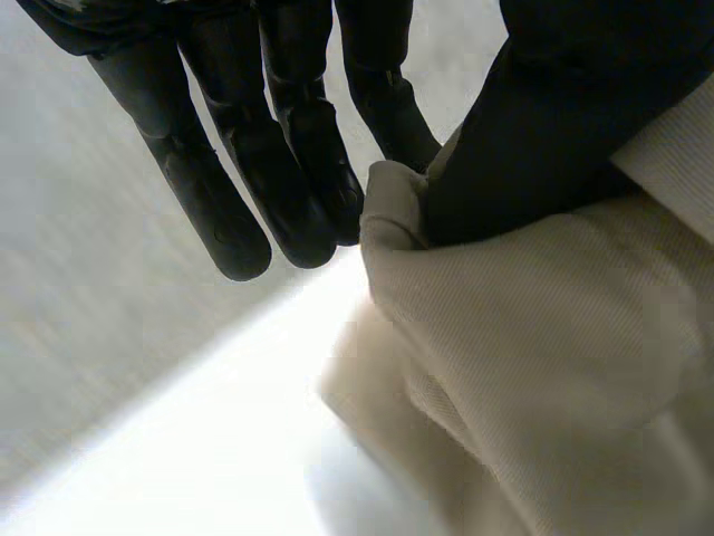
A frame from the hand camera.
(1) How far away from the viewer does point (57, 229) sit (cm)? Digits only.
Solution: 56
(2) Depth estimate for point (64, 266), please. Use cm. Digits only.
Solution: 56
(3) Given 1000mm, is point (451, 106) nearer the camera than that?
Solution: yes
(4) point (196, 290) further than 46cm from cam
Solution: yes
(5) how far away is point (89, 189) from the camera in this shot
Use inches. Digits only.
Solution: 22
